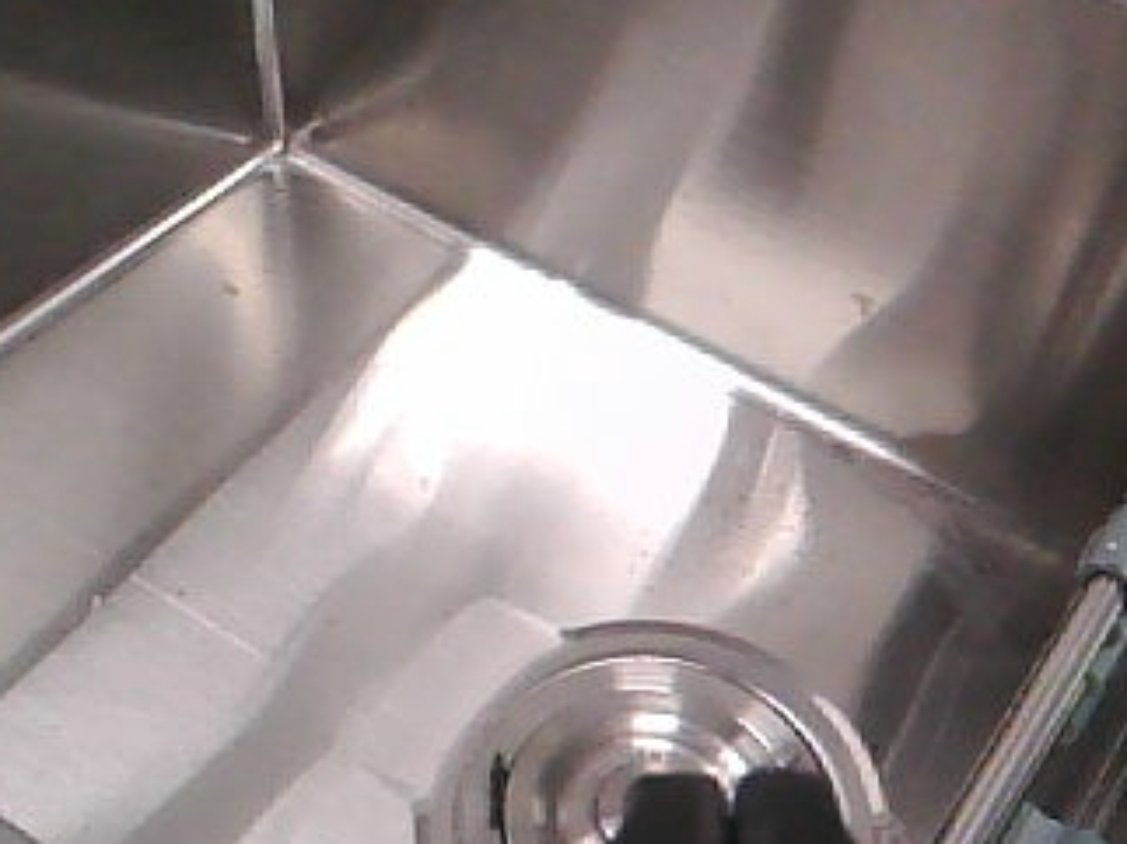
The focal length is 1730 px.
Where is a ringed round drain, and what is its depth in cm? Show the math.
Location: (635, 698)
Edge pixels: (441, 815), (844, 723)
Apparent size = √((844 − 441)² + (815 − 723)²) = 413 px
True size ≈ 12.4 cm
Depth = focal length × true size / apparent size = 1730 × 12.4 / 413 = 51.9 cm
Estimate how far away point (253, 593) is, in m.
0.54
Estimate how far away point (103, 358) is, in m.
0.59
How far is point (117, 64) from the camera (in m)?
0.59
